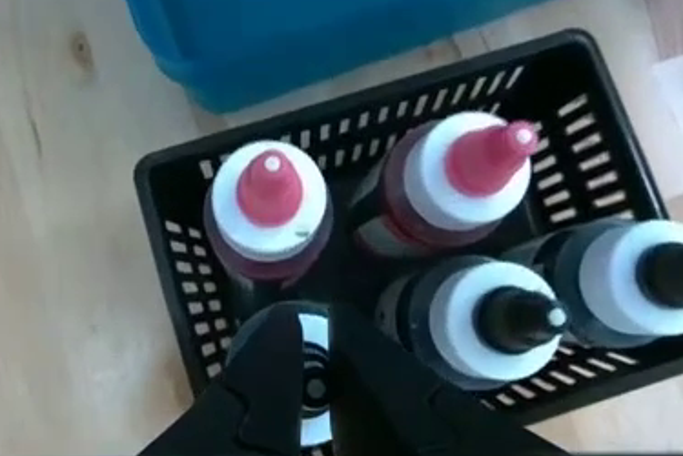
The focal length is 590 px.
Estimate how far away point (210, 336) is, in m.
0.191
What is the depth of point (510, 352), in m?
0.129
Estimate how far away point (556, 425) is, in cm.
22.7
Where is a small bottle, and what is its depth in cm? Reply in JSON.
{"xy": [443, 188], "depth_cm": 13.8}
